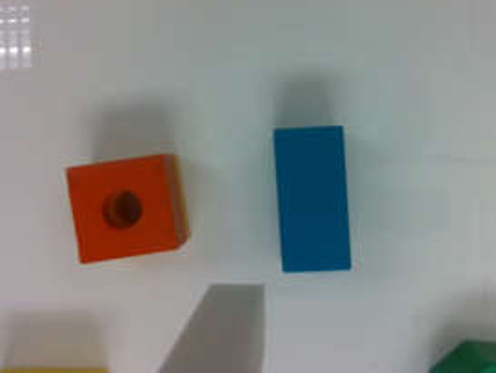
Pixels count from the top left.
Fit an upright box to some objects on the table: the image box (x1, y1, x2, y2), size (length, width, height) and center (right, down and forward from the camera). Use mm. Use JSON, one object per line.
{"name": "red block with hole", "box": [67, 155, 189, 264], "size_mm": [42, 39, 28], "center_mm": [-49, 8, 247]}

